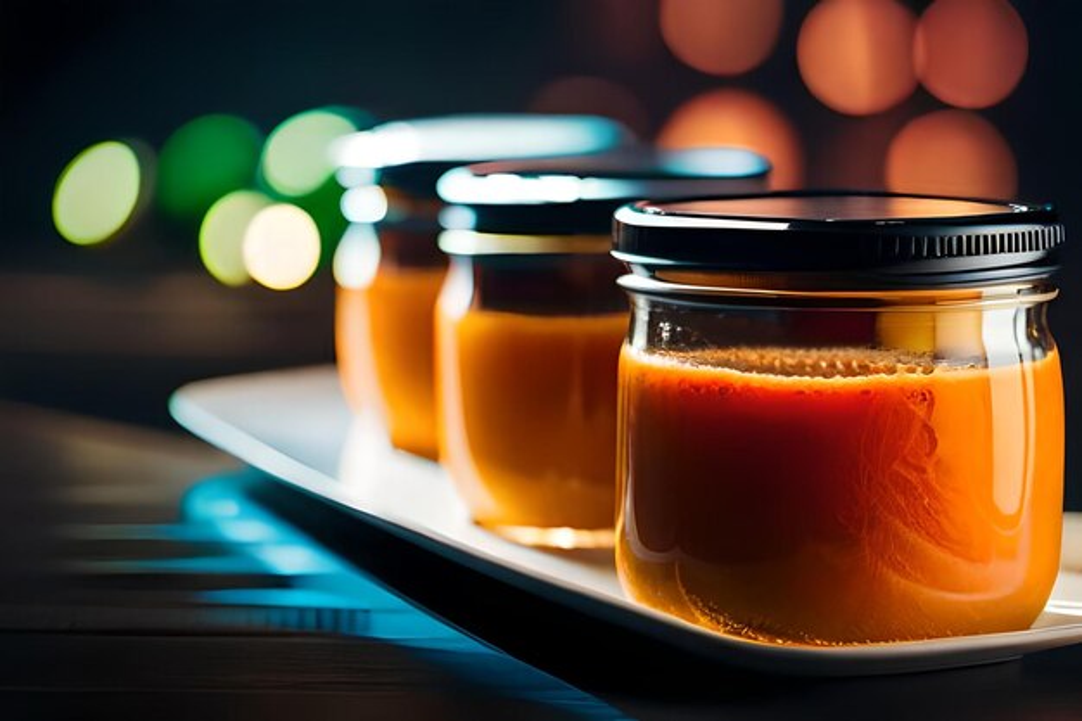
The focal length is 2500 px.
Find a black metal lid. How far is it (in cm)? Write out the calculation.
Pixel: (842, 237)
Edges: (614, 230), (1060, 241)
Size in the image = √((1060 - 614)² + (241 - 230)²) = 446 px
True size ≈ 7.8 cm
Depth = focal length · true size / size in the image = 2500 · 7.8 / 446 = 43.7 cm
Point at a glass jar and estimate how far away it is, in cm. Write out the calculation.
Pixel: (840, 417)
Edges: (678, 206), (1006, 628)
Size in the image = √((1006 - 678)² + (628 - 206)²) = 534 px
True size ≈ 9.3 cm
Depth = focal length · true size / size in the image = 2500 · 9.3 / 534 = 43.5 cm
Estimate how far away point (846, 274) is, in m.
0.429
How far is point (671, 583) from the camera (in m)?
0.450
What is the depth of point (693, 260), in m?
0.441
